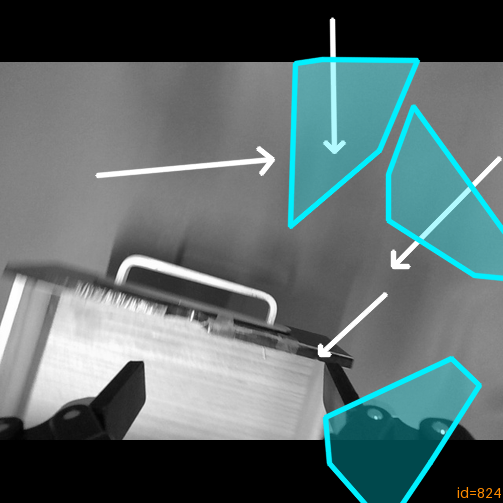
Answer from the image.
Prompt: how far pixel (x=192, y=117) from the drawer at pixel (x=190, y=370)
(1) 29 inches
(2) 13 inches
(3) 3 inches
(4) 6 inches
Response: 2

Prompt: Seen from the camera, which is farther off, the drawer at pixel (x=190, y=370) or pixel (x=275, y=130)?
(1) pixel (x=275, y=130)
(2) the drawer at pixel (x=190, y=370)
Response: 1

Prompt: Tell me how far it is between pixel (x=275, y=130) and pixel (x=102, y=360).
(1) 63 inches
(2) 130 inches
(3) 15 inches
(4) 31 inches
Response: 3

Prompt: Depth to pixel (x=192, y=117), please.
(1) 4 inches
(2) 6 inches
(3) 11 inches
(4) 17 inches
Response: 4

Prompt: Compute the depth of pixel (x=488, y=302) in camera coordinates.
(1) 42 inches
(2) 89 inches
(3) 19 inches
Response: 3

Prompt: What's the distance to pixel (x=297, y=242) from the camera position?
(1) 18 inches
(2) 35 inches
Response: 1

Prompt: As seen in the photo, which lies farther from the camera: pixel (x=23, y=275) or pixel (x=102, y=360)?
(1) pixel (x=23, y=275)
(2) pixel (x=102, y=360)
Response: 2

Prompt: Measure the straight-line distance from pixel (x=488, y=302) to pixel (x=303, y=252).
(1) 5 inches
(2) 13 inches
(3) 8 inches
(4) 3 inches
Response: 2

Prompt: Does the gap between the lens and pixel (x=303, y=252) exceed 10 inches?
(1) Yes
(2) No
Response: 1

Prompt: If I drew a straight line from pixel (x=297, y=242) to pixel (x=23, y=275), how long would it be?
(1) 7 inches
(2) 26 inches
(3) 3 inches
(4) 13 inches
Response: 4

